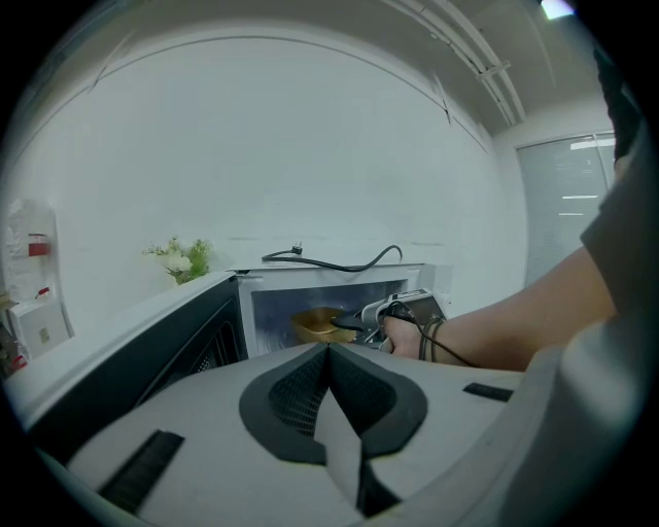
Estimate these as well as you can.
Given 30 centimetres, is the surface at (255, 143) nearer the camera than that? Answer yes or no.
no
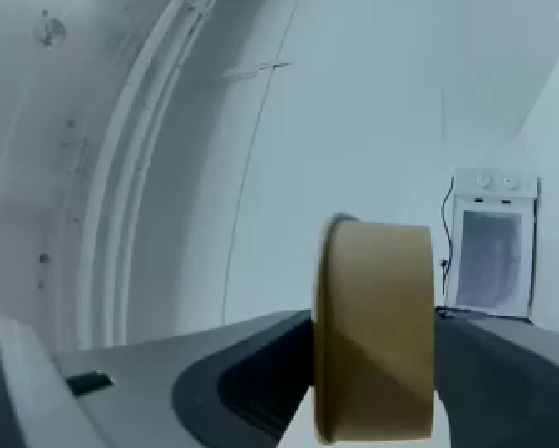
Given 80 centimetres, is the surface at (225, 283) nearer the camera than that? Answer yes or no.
no
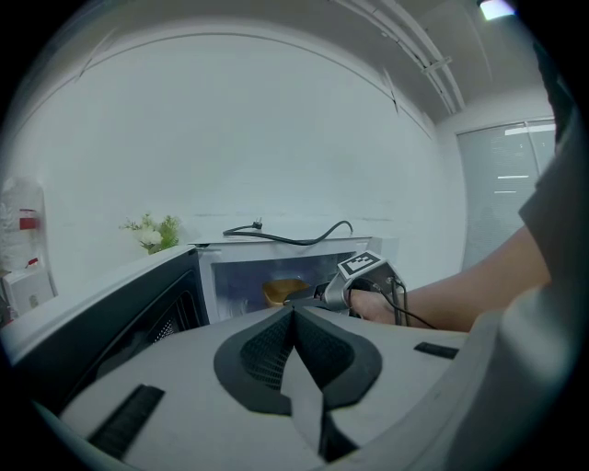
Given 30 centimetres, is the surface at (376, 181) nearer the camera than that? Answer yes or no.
no
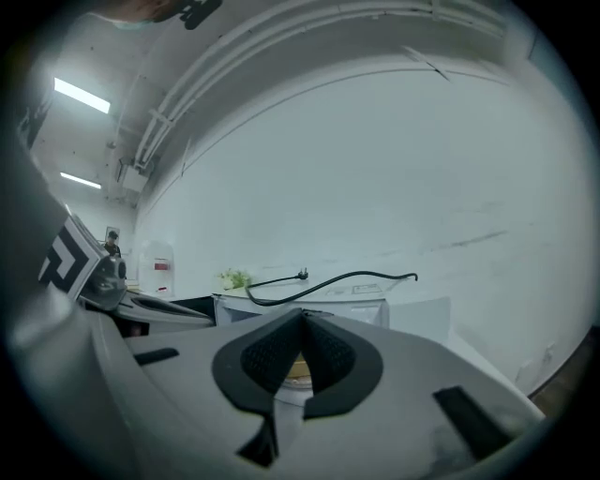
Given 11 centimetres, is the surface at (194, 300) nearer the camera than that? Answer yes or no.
no
